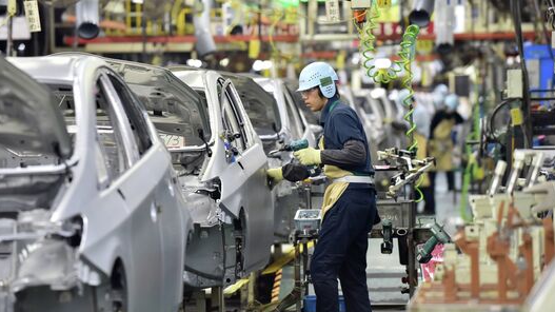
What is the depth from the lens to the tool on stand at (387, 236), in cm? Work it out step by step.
Opposite edges: (388, 219), (386, 254)
Actual size across the view ≈ 23.3 cm
Size in the image = √((388 - 386)² + (254 - 219)²) = 35 px
Focal length ≈ 2420 px
Depth = focal length · actual size / size in the image = 2420 · 23.3 / 35 = 1611.0 cm
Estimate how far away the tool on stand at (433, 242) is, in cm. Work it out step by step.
Opposite edges: (417, 260), (447, 232)
Actual size across the view ≈ 25.4 cm
Size in the image = √((447 - 417)² + (260 - 232)²) = 41 px
Depth = focal length · actual size / size in the image = 2420 · 25.4 / 41 = 1499.2 cm
